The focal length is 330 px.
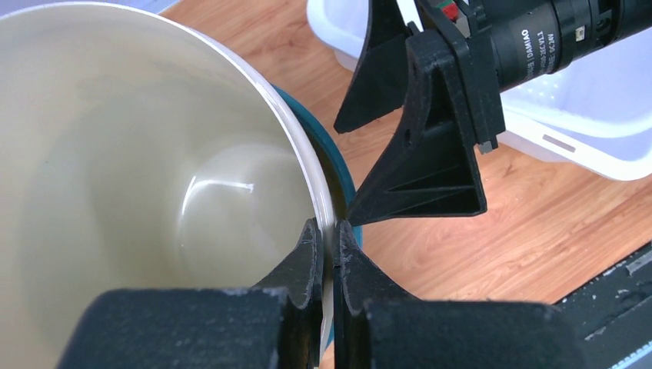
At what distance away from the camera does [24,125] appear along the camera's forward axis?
177 mm

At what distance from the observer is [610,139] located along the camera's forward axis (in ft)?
1.169

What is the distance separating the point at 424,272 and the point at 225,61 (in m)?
0.438

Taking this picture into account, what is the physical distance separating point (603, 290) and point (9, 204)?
2.226ft

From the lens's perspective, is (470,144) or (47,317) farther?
(47,317)

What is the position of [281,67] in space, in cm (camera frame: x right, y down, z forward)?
(-7.7, -18.6, 51.2)

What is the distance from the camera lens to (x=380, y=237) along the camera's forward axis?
50.2 cm

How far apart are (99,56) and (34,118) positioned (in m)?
0.053

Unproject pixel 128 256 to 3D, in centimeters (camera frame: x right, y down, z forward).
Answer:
(-13.9, 4.7, 22.5)

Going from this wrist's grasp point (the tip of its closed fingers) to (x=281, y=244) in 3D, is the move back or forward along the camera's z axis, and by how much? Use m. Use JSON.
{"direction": "forward", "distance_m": 0.072}

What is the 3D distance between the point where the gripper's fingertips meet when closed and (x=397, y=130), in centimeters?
5.7

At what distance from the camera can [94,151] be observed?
0.205 meters

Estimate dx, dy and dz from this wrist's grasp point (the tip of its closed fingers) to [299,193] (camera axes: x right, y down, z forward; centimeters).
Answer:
(-2.0, -1.4, 6.7)

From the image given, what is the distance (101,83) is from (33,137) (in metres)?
0.048

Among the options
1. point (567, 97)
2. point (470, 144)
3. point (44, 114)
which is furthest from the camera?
point (567, 97)

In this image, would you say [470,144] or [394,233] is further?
[394,233]

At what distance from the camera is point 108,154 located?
210mm

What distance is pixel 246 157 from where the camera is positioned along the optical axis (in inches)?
8.90

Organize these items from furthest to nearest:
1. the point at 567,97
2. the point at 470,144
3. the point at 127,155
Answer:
the point at 567,97, the point at 127,155, the point at 470,144

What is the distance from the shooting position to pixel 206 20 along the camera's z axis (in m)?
0.516

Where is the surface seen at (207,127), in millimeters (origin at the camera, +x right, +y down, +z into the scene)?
(-81, -39, 215)

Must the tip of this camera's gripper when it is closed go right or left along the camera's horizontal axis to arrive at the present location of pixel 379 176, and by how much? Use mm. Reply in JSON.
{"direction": "right", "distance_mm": 27}

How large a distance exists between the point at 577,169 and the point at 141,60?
57.8 cm

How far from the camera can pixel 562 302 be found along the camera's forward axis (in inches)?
19.41

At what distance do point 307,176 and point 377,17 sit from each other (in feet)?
0.453

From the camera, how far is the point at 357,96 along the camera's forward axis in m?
0.252

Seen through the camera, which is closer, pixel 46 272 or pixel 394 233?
pixel 46 272
